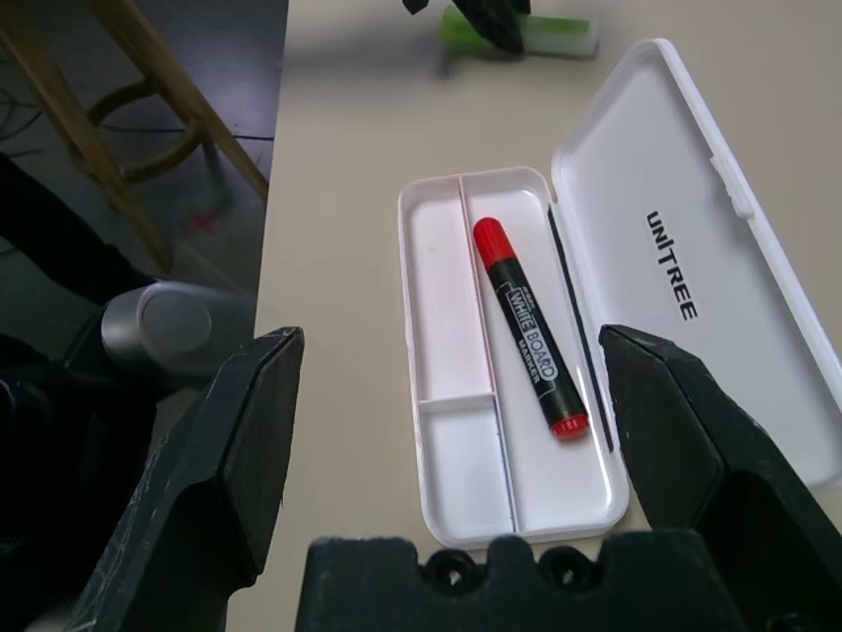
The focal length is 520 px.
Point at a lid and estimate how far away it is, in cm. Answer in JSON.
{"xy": [659, 223], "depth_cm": 22.4}
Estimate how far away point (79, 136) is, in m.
1.015
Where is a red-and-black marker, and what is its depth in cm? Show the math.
Location: (534, 328)
Opposite edges: (487, 218), (576, 440)
Size in pixels = √((576 − 487)² + (440 − 218)²) = 239 px
True size ≈ 12.5 cm
Depth = focal length × true size / size in pixels = 520 × 12.5 / 239 = 27.2 cm
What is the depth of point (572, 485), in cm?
22.4
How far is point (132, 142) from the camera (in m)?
1.497
